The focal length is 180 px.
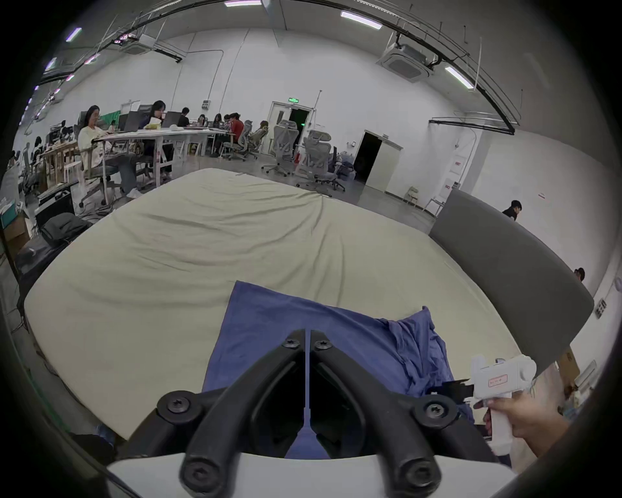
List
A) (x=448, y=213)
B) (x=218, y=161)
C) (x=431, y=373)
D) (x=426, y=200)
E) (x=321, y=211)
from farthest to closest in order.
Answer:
(x=426, y=200)
(x=218, y=161)
(x=448, y=213)
(x=321, y=211)
(x=431, y=373)

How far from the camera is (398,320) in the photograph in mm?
441

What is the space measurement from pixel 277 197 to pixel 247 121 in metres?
4.089

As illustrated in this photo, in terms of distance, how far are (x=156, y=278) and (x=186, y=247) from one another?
14.1cm

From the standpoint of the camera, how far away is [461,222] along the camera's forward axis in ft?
3.732

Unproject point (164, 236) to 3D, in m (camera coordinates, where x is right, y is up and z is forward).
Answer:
(-0.449, 0.041, 0.449)

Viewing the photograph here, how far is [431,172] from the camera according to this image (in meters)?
6.499

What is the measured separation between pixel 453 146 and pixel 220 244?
9.656 m

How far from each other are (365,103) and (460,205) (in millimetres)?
6462

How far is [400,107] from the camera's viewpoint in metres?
5.147

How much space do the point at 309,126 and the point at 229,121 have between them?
124.69 inches

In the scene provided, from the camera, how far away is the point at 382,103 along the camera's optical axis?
513.0 cm

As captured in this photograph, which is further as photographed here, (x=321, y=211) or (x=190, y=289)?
(x=321, y=211)

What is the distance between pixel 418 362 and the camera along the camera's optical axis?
333 millimetres

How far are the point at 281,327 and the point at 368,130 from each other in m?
7.464

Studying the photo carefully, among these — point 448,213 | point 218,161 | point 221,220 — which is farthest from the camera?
point 218,161

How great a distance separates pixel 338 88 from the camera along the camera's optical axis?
4895 mm

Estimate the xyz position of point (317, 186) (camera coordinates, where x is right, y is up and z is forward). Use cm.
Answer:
(13.6, 124.6, 345.8)

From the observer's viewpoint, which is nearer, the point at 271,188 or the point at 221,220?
the point at 221,220

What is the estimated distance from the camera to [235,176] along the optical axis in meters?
1.153

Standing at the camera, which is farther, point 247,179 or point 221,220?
point 247,179

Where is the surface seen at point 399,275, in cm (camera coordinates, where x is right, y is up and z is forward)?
(35.9, -10.1, 69.3)

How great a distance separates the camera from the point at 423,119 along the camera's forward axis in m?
5.287
